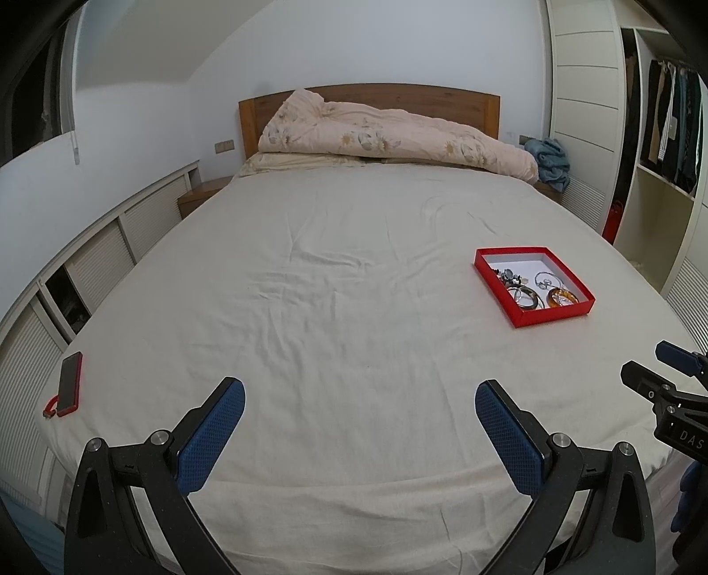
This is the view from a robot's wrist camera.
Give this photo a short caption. Gripper facing a neatly spread bed
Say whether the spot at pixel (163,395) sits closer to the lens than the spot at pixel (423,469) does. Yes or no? No.
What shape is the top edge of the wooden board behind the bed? It is gently curved, like a shallow arch.
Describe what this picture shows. A bedroom seen past dark gripper jaws with blue pads, with a large bed in a pale sheet, a folded floral quilt, a phone, and an open box of jewelry on it.
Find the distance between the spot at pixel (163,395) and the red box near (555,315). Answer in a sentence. The Euclidean distance from the spot at pixel (163,395) to the red box near (555,315) measures 66.6 centimeters.
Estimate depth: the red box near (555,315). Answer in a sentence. The red box near (555,315) is at a depth of 39.8 centimeters.
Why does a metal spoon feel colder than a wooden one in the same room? Metal conducts heat away from your hand faster than wood does.
